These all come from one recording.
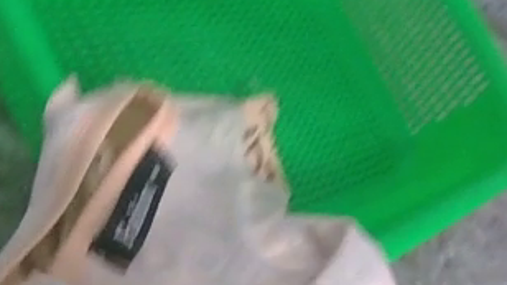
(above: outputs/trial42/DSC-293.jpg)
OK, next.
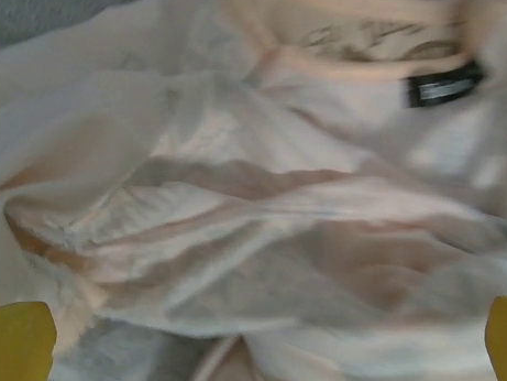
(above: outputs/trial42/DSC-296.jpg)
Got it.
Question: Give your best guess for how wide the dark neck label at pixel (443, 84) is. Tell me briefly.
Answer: Just about 1.5 cm.

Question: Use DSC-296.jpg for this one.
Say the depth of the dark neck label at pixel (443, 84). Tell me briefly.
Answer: 22.0 cm from the camera.

